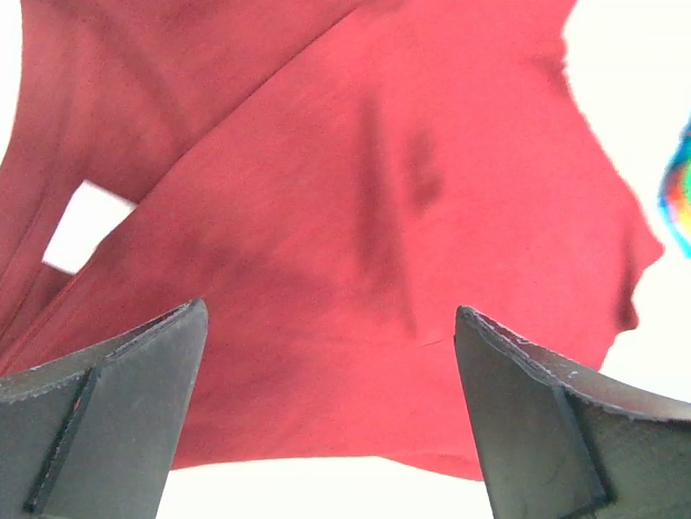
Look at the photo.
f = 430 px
Is the surface at (116,287) located more distant from the camera compared to the surface at (381,509)?
A: No
B: Yes
A
Is the surface at (543,473) located more distant from the camera compared to the surface at (148,413)?
A: No
B: Yes
A
Is the surface at (578,269) located more distant from the camera compared to the surface at (336,75)?
A: No
B: Yes
B
Compute the depth of the surface at (51,297) in camera coordinates.
A: 0.358 meters
B: 0.175 meters
C: 0.251 meters
D: 0.512 meters
B
